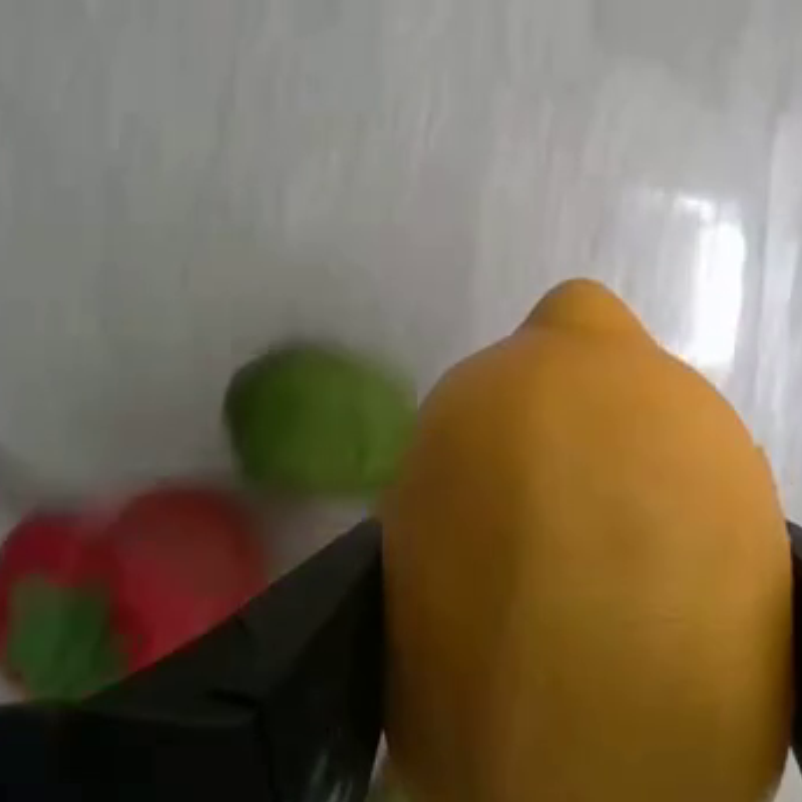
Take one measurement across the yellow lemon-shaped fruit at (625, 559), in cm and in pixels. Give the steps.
Physical span ≈ 4.5 cm
Edge pixels: (385, 559), (789, 559)
Span in pixels = 789 - 385 = 404 px
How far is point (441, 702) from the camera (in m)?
0.08
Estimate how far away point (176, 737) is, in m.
0.05
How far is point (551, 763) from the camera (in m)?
0.07
